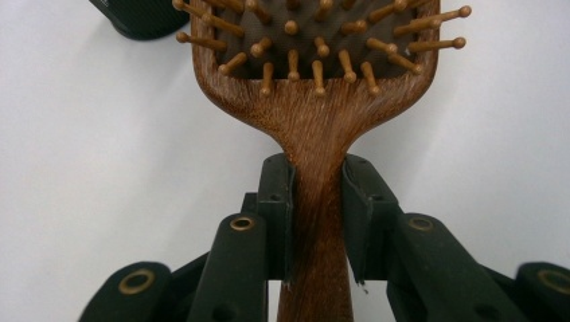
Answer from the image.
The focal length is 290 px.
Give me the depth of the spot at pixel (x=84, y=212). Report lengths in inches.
The distance from the camera to the spot at pixel (x=84, y=212) is 7.3 in.
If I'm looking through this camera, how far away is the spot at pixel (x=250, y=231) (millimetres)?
The spot at pixel (x=250, y=231) sits 64 mm from the camera.
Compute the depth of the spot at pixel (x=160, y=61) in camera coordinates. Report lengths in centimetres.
The distance between the lens and the spot at pixel (x=160, y=61) is 21.2 cm.
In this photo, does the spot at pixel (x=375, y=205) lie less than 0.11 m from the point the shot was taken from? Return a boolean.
true
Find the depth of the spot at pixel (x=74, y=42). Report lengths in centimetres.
From where the picture was taken, the spot at pixel (x=74, y=42) is about 23.1 cm away.
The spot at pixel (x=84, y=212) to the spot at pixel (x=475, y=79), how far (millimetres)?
distance from the spot at pixel (x=84, y=212) to the spot at pixel (x=475, y=79) is roughly 255 mm
